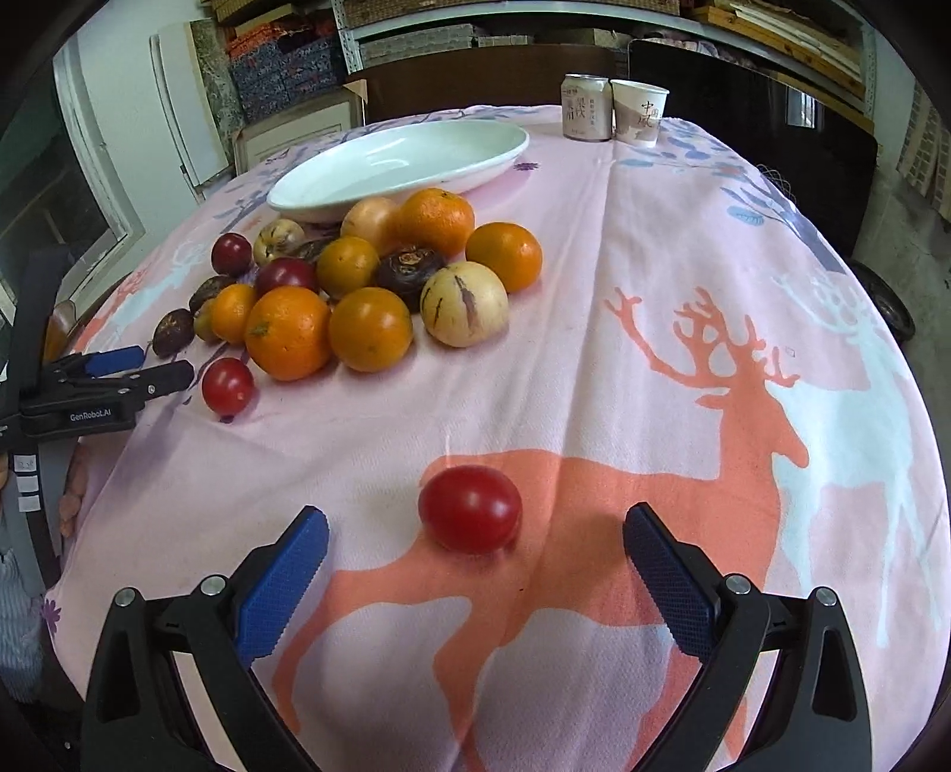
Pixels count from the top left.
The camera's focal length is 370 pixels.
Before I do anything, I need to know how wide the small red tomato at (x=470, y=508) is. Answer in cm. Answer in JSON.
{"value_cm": 3.0}
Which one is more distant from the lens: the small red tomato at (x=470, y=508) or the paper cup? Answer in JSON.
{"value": "paper cup"}
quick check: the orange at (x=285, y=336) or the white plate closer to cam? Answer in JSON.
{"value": "orange"}
